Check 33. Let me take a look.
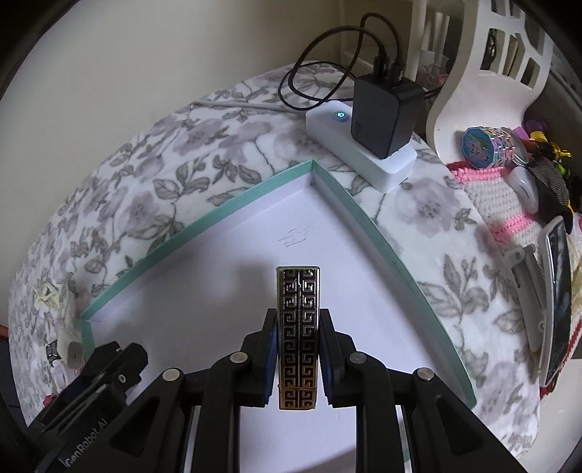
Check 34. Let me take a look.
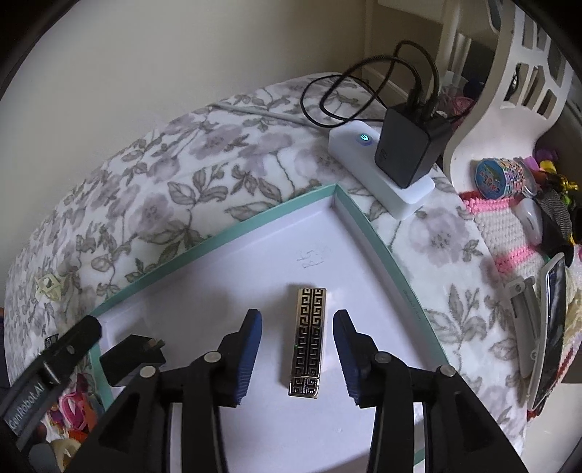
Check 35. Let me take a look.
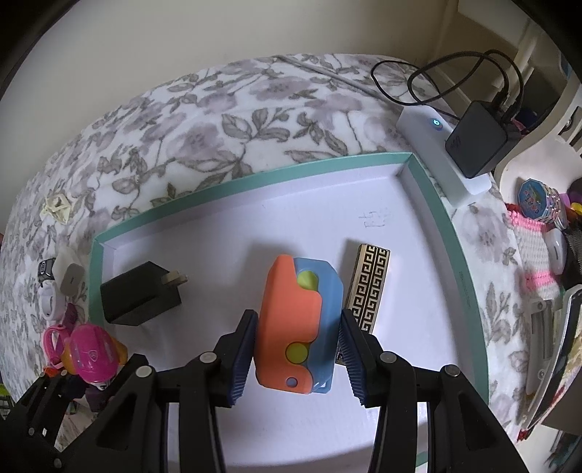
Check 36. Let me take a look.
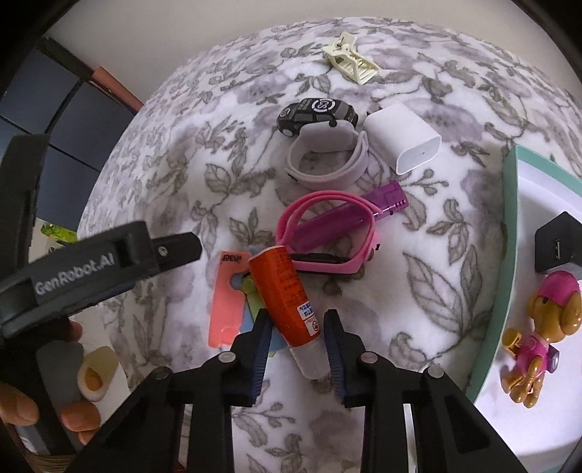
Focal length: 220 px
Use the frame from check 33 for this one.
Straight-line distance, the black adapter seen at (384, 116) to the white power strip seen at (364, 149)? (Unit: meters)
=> 0.05
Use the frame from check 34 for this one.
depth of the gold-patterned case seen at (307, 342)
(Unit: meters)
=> 0.15
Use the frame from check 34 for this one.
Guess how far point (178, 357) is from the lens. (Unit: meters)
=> 0.16
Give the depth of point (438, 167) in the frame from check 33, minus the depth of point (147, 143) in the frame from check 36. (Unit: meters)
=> -0.13
